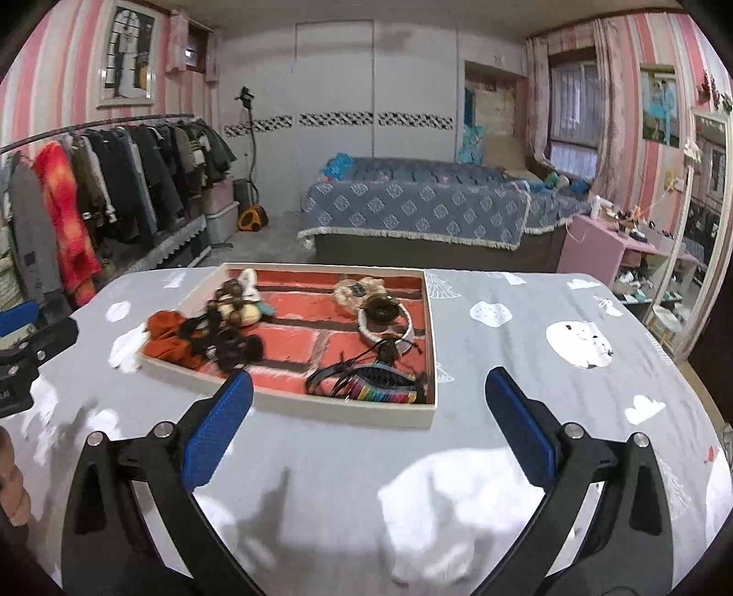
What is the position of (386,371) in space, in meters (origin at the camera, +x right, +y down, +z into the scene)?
(0.018, 0.070, 0.241)

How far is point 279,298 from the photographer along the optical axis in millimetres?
404

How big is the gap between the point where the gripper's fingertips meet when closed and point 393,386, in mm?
111

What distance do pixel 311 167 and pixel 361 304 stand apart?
129.77 inches

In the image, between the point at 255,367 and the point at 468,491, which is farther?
the point at 255,367

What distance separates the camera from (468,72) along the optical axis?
8.674ft

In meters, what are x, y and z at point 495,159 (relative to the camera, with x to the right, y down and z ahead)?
(1.644, -1.675, 3.057)

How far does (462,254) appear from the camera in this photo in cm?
161.3

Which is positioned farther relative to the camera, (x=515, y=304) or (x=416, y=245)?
(x=416, y=245)

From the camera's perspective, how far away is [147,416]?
0.209 meters

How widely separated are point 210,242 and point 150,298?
2.477 m

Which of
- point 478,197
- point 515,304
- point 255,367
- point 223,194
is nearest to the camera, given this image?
point 255,367

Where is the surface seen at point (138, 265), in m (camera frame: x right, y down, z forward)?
(-1.472, -0.170, 1.389)

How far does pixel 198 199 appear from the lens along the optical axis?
2.295 meters

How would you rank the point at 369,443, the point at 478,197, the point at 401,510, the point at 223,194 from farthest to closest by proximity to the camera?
the point at 223,194, the point at 478,197, the point at 369,443, the point at 401,510

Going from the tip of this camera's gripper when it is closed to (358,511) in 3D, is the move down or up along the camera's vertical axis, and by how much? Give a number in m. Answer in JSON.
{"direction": "down", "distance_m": 0.122}

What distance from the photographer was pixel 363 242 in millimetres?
1565

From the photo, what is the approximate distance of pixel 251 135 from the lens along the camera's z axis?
2746 mm

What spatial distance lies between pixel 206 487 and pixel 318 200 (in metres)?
1.421

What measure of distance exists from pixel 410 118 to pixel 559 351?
11.064ft

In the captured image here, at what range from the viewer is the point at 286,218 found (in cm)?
330.2

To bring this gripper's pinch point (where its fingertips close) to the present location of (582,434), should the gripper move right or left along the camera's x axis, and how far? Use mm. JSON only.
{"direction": "right", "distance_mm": 60}

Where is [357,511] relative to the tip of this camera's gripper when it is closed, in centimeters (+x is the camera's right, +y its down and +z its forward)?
(-0.7, 12.2, 2.9)

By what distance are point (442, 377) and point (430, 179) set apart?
2.620 m

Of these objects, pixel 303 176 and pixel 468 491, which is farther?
pixel 303 176

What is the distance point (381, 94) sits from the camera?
8.971ft

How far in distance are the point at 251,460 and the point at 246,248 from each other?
103.94 inches
